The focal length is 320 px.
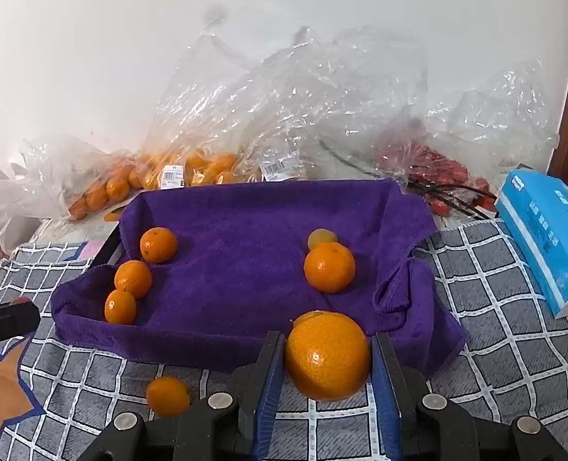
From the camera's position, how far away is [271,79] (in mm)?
384

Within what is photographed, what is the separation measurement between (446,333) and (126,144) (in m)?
0.574

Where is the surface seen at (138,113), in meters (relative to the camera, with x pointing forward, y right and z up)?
(0.485, -0.257, 0.205)

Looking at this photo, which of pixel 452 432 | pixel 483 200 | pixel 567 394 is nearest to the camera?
pixel 452 432

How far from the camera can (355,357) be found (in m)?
0.100

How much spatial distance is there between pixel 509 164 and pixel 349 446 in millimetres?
430

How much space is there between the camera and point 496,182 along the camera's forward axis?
0.357 metres

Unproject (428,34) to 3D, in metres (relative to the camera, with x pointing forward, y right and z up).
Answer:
(0.357, 0.191, 0.288)

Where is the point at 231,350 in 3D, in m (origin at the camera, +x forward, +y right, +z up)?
(0.211, -0.039, -0.083)

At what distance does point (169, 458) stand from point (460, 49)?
0.523 m

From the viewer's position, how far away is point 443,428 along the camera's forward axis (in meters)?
0.057

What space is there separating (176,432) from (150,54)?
20.63 inches

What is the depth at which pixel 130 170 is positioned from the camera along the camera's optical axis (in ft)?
1.607

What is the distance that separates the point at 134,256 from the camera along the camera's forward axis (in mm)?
335

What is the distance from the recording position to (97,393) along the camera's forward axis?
8.65 inches

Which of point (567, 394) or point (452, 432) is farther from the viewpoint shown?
point (567, 394)

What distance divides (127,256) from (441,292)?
0.334m

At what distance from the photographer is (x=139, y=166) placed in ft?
1.556

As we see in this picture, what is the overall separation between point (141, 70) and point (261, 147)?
27.4cm

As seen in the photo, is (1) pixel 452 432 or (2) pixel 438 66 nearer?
(1) pixel 452 432

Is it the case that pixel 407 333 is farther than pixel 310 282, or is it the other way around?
pixel 310 282

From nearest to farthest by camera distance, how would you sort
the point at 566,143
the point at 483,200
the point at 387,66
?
1. the point at 387,66
2. the point at 483,200
3. the point at 566,143

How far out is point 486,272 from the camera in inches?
10.05
